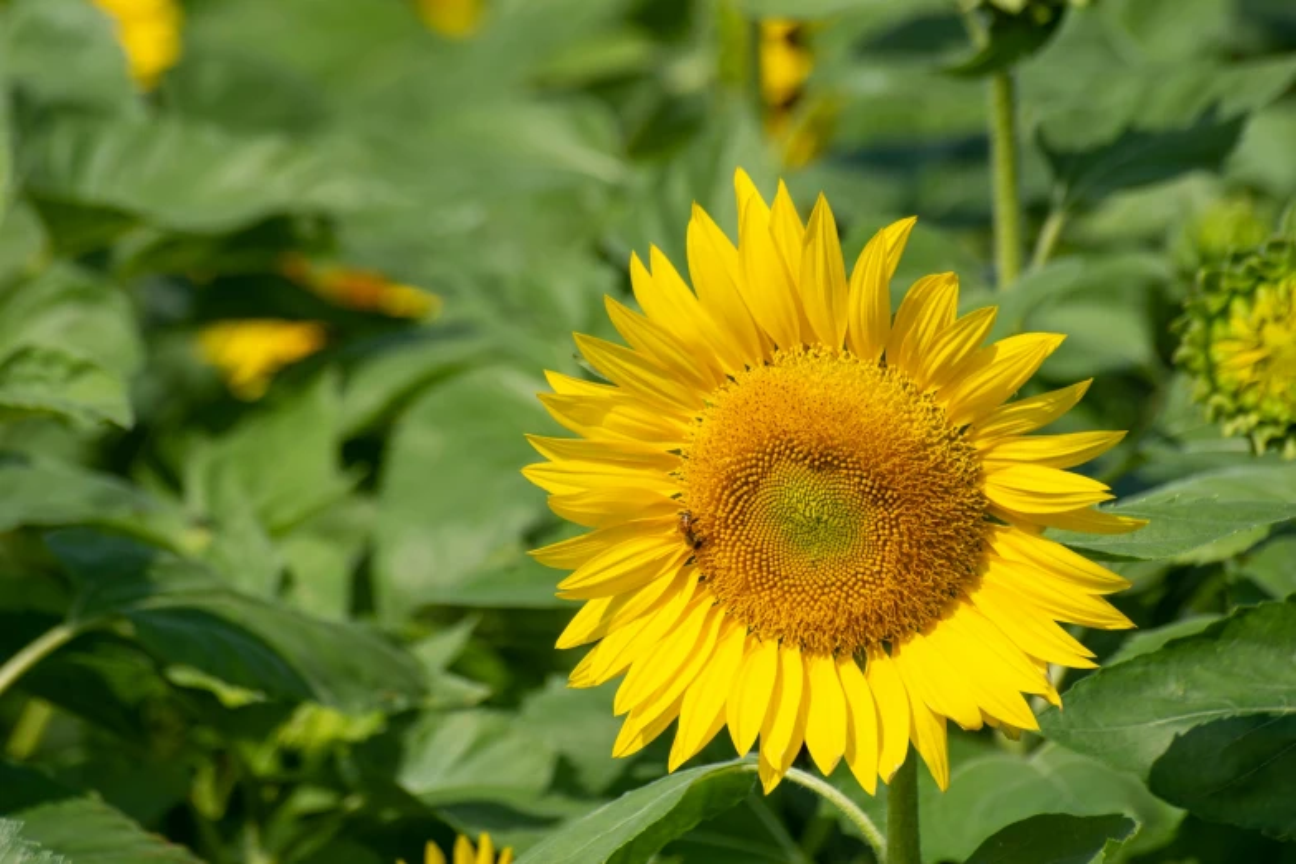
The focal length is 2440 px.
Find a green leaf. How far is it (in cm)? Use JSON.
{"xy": [234, 629], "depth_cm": 88.9}
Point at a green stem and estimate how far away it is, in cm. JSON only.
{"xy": [1005, 177], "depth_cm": 95.2}
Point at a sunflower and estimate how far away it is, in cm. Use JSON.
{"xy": [818, 504], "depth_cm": 75.4}
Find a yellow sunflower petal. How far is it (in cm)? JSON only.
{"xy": [768, 278], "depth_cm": 74.6}
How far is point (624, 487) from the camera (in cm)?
76.0
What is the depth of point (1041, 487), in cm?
72.7
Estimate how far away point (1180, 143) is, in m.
0.959
